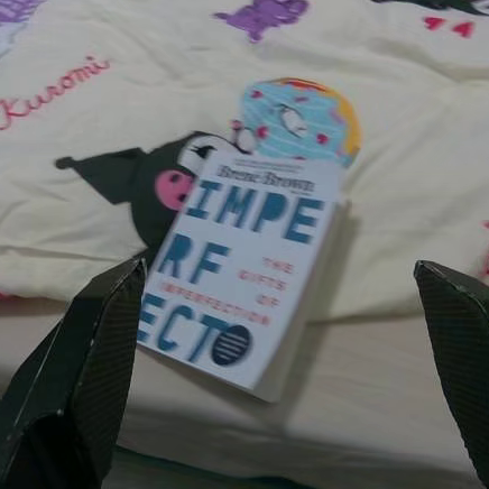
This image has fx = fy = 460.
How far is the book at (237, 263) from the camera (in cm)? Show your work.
Real size ≈ 19.3 cm
Endpoints: (202, 370), (273, 159)
Apparent size = √((273 − 202)² + (370 − 159)²) = 223 px
Depth = focal length × real size / apparent size = 460 × 19.3 / 223 = 39.8 cm
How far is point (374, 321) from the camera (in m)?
0.396
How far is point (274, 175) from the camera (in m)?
0.417
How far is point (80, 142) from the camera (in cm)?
46.6
